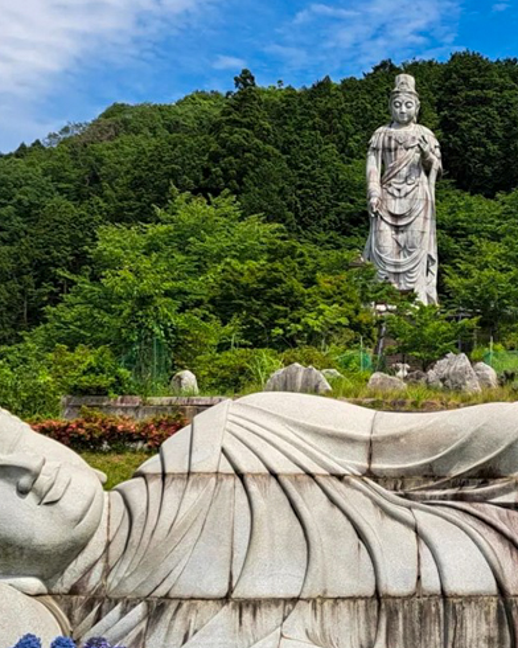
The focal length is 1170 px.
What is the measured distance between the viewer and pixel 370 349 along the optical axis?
62.6 ft

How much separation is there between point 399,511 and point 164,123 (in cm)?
4788

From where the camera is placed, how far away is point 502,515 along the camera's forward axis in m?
5.15

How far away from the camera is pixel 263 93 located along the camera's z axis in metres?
41.9

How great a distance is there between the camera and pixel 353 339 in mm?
18904

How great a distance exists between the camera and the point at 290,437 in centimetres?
526

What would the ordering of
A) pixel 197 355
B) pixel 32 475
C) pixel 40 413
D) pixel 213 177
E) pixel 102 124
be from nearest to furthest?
pixel 32 475
pixel 40 413
pixel 197 355
pixel 213 177
pixel 102 124

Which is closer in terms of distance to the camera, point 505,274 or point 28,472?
point 28,472

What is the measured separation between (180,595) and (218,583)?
6.6 inches

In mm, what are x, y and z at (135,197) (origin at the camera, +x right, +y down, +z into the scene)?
(-3940, -4027, 36963)

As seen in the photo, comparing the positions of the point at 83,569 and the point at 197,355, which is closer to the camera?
the point at 83,569

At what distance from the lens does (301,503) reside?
16.7 ft

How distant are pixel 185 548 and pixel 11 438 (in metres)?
0.88

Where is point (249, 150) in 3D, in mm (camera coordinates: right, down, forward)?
(-310, -5484, 36679)

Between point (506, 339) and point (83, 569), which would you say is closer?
point (83, 569)

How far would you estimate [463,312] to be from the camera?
73.8ft

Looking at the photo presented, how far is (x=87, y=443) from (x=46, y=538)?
7510 millimetres

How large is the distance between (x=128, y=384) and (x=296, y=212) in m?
20.4

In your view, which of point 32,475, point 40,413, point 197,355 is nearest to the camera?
point 32,475

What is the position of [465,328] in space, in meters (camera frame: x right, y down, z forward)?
(3.43, 0.06, 19.86)

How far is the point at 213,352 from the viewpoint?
17.6 m

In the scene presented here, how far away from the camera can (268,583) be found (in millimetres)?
4960

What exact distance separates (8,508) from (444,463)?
1.90m
